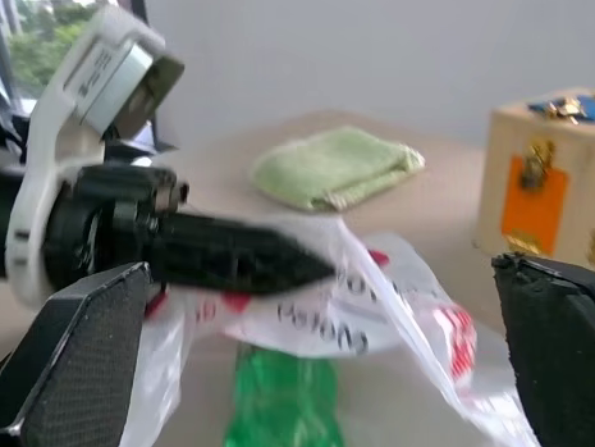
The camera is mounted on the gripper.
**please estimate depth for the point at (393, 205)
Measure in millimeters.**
500 mm.

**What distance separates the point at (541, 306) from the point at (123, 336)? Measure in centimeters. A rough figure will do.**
7 cm.

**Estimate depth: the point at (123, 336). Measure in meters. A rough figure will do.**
0.09 m.

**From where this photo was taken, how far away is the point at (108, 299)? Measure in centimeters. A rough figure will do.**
8 cm.

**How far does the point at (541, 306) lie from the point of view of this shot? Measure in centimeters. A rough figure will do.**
8 cm.

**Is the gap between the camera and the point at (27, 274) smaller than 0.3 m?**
Yes.

